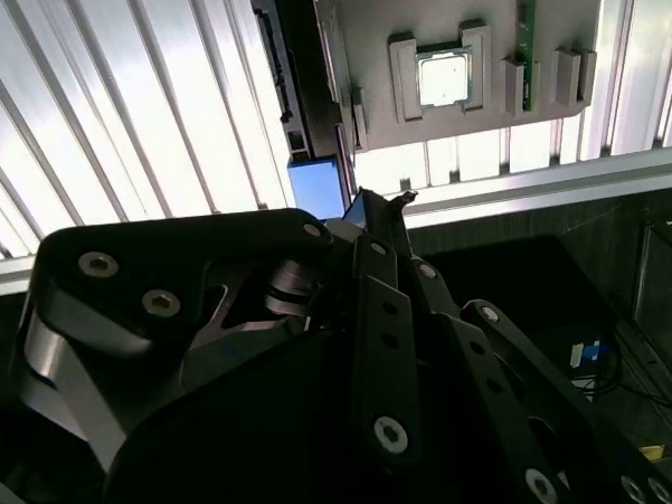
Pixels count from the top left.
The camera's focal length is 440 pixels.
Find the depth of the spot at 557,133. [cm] 33.2 centimetres
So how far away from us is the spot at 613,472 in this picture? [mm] 79 millimetres
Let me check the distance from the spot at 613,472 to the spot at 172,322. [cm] 8.3 centimetres
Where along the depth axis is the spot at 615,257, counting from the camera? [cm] 136.4 centimetres
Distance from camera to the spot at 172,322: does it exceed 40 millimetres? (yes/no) yes
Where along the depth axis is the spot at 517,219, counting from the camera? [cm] 129.7 centimetres
